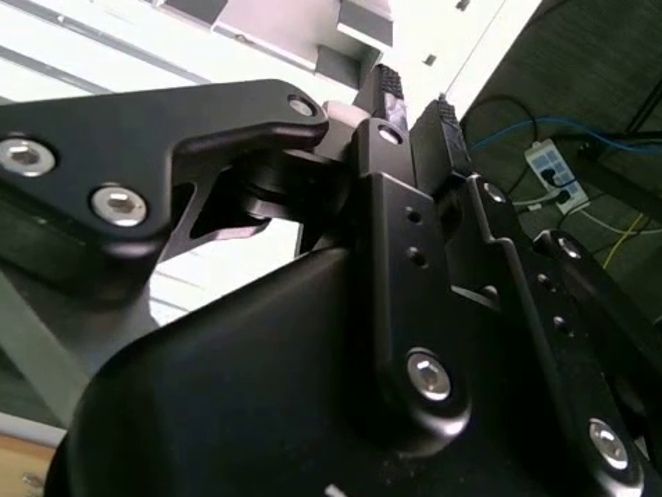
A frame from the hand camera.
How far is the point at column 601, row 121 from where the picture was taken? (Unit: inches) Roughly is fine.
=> 49 inches
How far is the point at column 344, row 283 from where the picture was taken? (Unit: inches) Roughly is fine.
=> 3 inches
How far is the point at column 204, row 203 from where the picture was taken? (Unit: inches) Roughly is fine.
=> 4 inches
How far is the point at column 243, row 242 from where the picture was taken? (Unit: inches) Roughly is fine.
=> 18 inches
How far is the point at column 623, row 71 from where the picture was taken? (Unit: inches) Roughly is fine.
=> 46 inches
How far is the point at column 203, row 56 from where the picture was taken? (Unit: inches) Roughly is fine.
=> 14 inches
